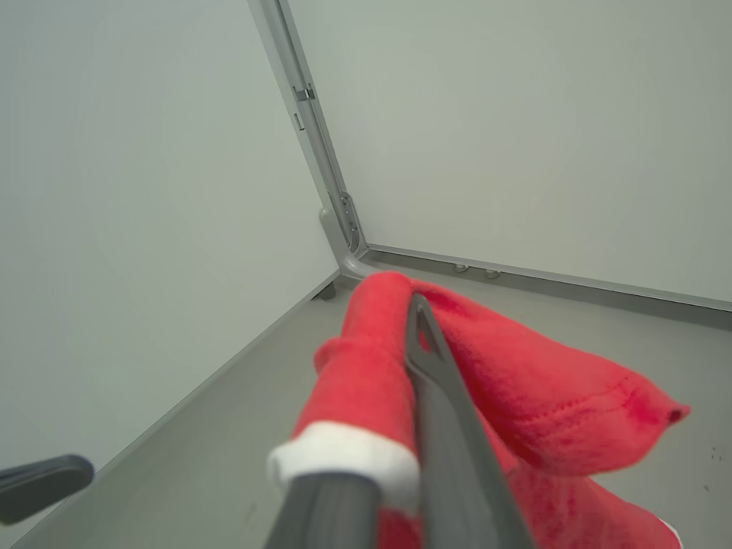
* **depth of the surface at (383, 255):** 112.5cm
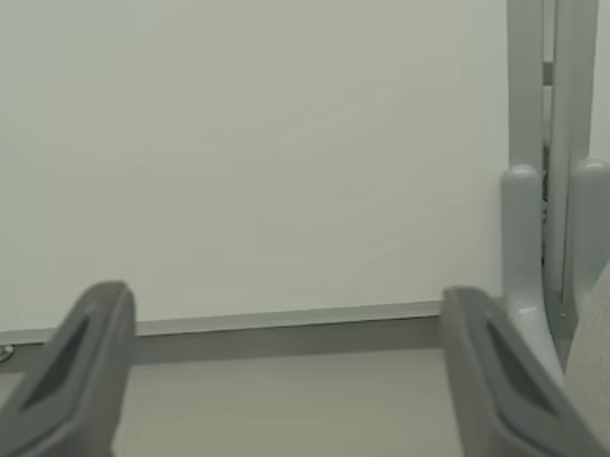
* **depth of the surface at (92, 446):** 8.7cm
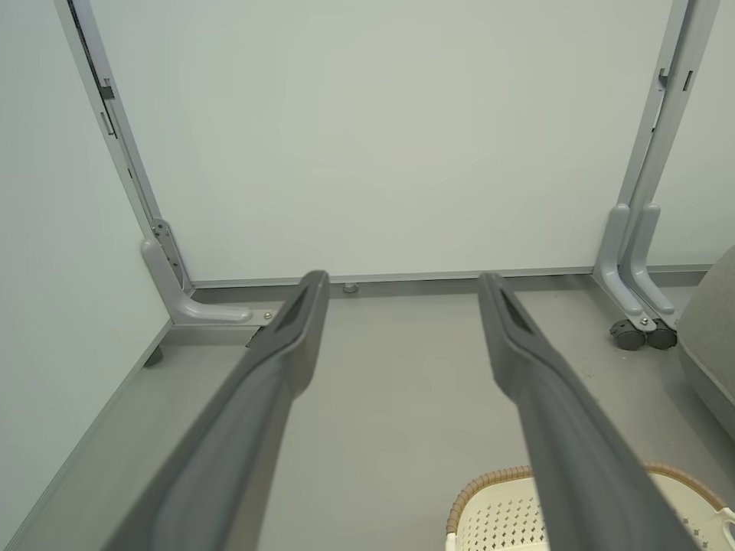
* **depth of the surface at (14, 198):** 44.7cm
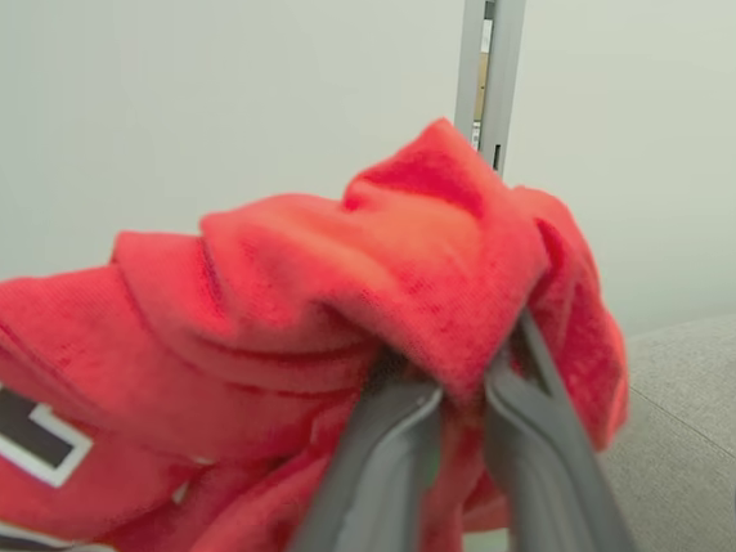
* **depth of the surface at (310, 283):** 7.8cm
